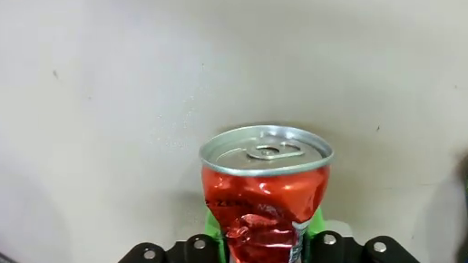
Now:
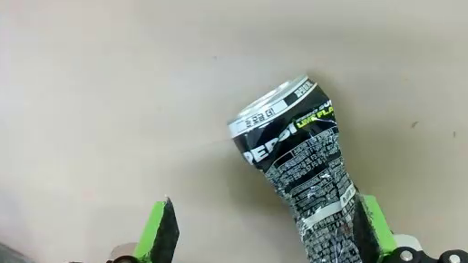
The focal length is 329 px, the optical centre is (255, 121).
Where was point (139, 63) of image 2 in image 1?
[368, 60]
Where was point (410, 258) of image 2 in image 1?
on the gripper
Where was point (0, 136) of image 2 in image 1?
[41, 98]
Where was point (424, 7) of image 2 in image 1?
out of view
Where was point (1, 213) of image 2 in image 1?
[12, 217]
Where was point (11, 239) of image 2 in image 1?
[24, 256]
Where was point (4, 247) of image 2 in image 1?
[8, 262]
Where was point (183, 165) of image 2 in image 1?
[379, 204]
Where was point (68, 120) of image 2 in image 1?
[215, 108]
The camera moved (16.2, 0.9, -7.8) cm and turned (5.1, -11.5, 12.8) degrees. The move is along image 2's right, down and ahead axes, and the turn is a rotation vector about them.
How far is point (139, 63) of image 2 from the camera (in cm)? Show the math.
Same point in image 1: (368, 60)
Lens distortion: too large to triangulate
Depth ≈ 22.1 cm
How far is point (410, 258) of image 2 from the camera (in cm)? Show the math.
Same point in image 1: it moves with the camera, so can't triangulate
Depth ≈ 9.2 cm
